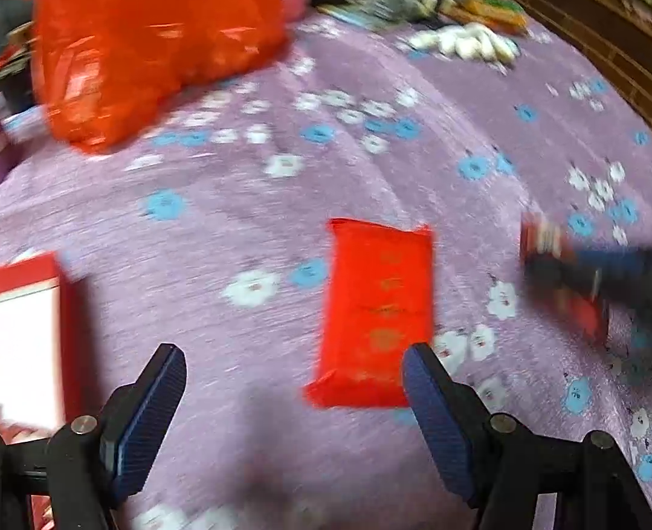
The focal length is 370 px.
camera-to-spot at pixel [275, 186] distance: 9 in
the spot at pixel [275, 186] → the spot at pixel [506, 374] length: 7 in
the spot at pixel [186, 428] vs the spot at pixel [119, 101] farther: the spot at pixel [119, 101]
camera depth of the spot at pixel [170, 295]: 7 in
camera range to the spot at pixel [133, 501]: 5 in
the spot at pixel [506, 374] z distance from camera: 7 in
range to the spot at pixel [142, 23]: 9 in
